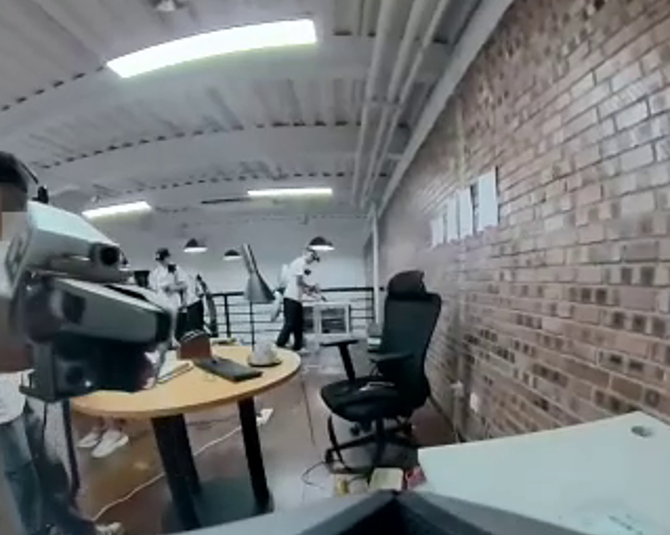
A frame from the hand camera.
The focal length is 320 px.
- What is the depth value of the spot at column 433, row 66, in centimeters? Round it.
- 214 centimeters
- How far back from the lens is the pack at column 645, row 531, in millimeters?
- 190 millimeters
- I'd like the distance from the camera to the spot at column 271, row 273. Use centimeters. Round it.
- 490 centimeters
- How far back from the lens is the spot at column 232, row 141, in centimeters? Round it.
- 387 centimeters
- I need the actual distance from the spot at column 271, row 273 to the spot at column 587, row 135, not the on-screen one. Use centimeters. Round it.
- 449 centimeters
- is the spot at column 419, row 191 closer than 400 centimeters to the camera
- yes
